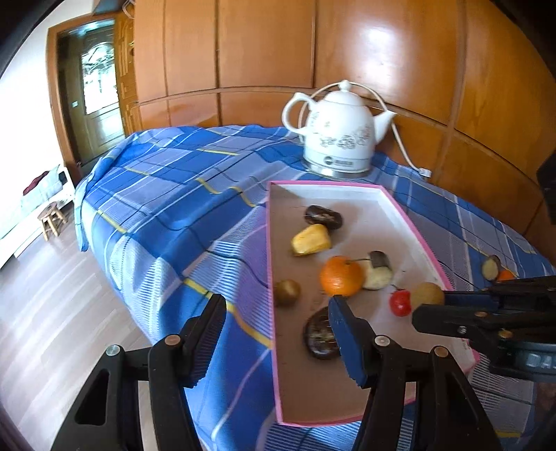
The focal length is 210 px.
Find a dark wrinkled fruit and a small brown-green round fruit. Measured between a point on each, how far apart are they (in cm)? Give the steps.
Dark wrinkled fruit: at (315, 213), depth: about 24.3 cm
Small brown-green round fruit: at (286, 290), depth: about 17.8 cm
Offset in the image plane: about 8.2 cm
Depth offset = 24.3 - 17.8 = 6.5 cm
Distance = sqrt(offset in the image plane^2 + depth offset^2) = sqrt(8.2^2 + 6.5^2) = 10.5 cm
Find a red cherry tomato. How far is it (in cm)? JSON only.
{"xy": [400, 299], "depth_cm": 16.9}
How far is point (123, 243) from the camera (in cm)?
24.7
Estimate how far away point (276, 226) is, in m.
0.273
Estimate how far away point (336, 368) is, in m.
0.146
